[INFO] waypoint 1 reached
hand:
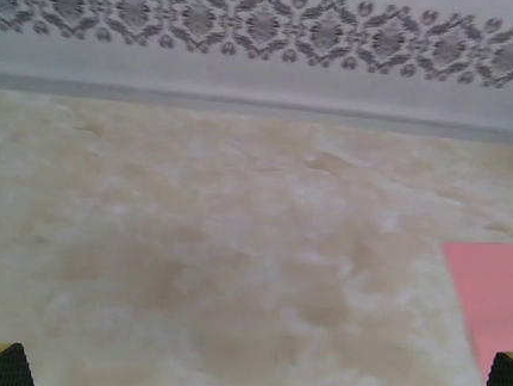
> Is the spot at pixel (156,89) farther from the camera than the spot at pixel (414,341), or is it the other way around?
spot at pixel (156,89)
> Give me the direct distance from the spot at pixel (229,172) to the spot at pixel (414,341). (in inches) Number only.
7.8
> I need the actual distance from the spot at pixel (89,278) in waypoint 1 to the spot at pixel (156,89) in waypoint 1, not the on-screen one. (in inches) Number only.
8.8
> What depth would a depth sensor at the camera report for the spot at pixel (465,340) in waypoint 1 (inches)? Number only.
12.7
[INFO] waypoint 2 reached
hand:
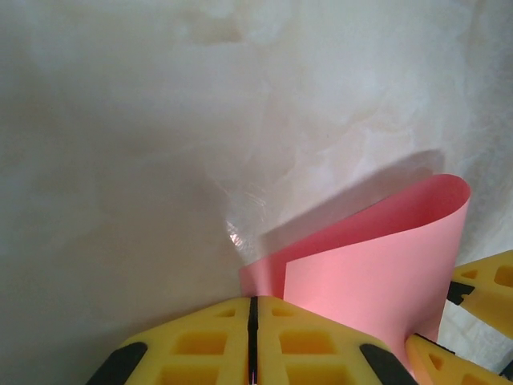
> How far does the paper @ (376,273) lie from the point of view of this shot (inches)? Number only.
4.4
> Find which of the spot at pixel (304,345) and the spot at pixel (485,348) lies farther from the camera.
spot at pixel (485,348)
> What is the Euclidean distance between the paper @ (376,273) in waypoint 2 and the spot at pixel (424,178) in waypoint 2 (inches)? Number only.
1.8
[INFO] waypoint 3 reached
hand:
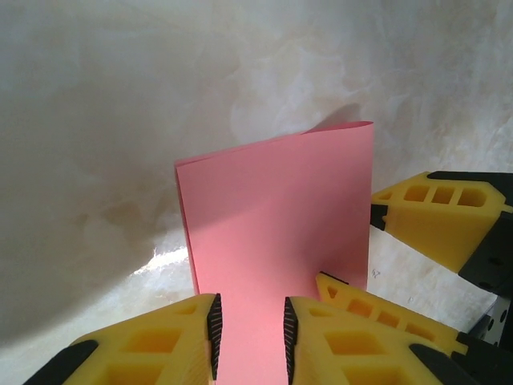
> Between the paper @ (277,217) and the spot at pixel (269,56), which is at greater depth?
paper @ (277,217)
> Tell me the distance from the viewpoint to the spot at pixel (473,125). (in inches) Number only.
9.7
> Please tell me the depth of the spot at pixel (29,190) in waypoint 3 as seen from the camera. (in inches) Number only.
3.1
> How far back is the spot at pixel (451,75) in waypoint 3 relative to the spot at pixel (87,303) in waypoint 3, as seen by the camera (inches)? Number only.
4.2
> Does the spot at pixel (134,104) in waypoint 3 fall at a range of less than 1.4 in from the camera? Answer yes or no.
No
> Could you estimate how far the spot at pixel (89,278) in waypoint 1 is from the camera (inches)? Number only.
12.7
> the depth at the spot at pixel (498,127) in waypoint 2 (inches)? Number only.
5.9
